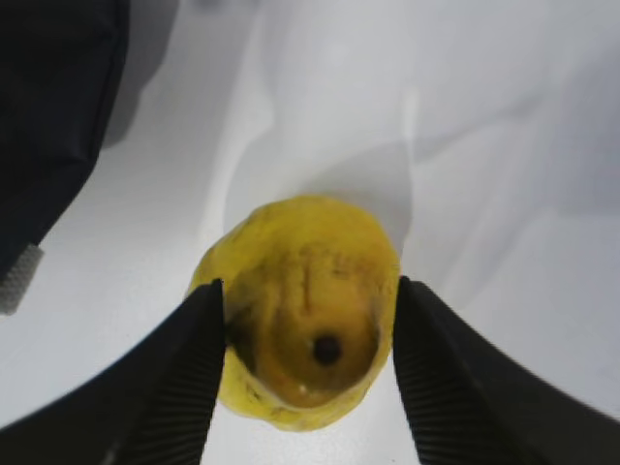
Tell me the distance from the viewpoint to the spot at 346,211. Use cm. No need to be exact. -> 16 cm
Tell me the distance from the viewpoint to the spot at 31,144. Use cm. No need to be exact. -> 15 cm
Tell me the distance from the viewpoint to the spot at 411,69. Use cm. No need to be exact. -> 17 cm
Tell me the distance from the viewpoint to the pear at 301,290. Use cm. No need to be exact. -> 12 cm
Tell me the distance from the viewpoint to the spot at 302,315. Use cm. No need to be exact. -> 11 cm
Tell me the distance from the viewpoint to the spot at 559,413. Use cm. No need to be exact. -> 7 cm
